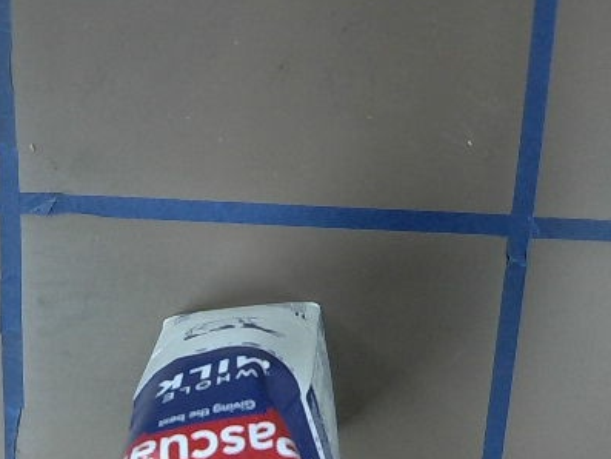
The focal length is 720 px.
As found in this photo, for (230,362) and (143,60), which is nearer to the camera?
(230,362)

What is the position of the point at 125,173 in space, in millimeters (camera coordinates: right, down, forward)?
(-83, -26, 326)

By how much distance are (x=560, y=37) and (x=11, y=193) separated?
25.6cm

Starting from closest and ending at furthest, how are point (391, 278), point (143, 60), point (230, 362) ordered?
1. point (230, 362)
2. point (143, 60)
3. point (391, 278)

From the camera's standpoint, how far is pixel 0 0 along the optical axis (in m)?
0.31

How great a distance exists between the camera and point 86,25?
31.5 cm

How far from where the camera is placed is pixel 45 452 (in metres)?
0.35

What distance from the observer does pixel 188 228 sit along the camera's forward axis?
1.089 ft

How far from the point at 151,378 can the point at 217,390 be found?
0.150 feet

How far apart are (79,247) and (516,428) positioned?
23.0 centimetres

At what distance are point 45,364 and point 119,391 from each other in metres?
0.04

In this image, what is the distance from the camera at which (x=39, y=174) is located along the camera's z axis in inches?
12.79

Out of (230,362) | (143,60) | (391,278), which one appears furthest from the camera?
(391,278)

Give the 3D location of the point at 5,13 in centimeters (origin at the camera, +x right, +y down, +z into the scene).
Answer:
(-13.2, -9.5, 31.3)

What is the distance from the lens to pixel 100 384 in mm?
343

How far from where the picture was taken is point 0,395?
342 mm

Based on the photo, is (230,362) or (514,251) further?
(514,251)

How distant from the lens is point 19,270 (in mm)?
332

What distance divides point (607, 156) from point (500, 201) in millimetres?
51

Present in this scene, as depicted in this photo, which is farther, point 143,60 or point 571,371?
point 571,371

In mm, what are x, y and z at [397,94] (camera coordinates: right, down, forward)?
(41, -60, 325)

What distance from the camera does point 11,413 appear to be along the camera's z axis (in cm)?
34.4

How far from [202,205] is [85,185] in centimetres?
5.5
